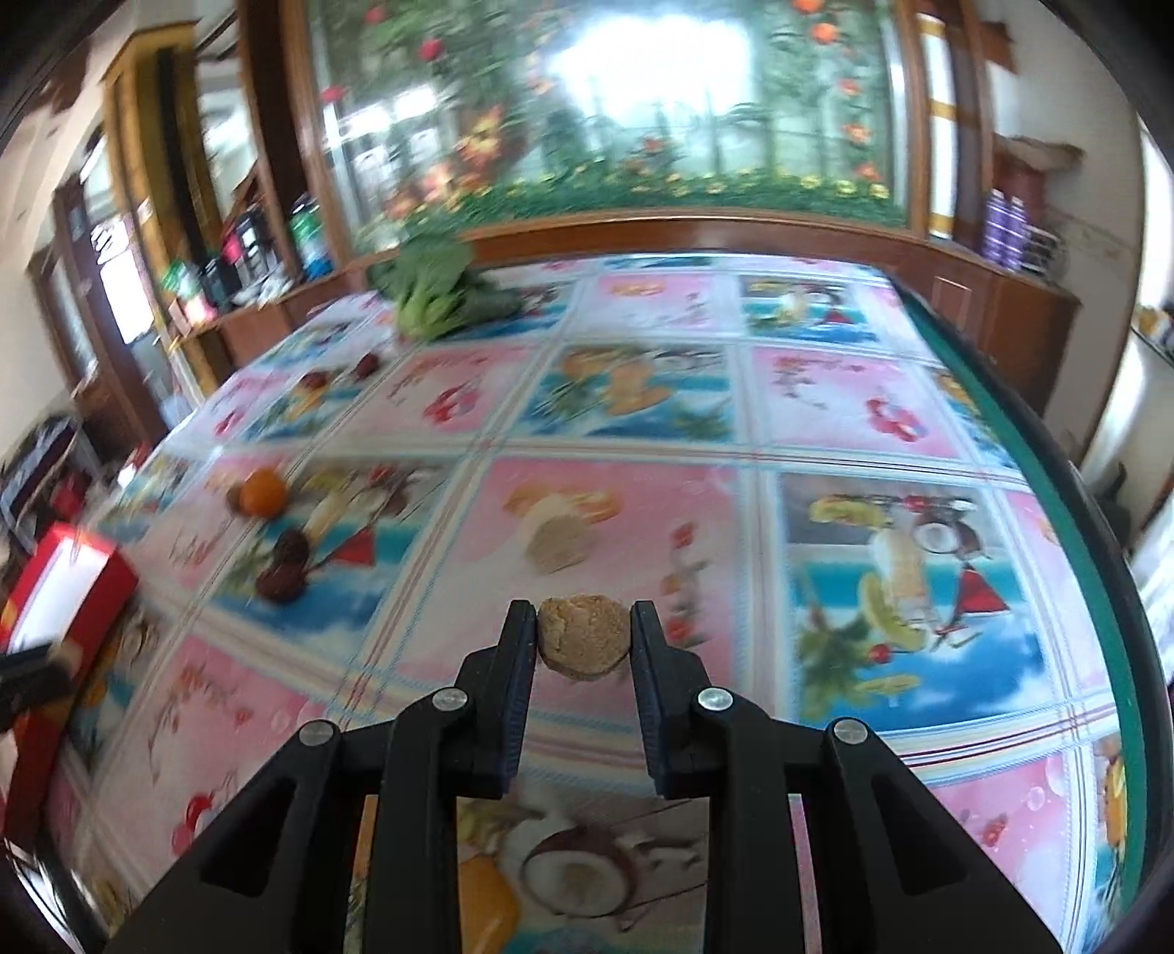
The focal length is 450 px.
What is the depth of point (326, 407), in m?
0.328
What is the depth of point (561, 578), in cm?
17.5
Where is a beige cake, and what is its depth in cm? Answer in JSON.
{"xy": [585, 634], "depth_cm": 11.3}
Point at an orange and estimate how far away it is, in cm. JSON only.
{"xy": [263, 492], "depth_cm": 21.7}
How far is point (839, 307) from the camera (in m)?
0.343
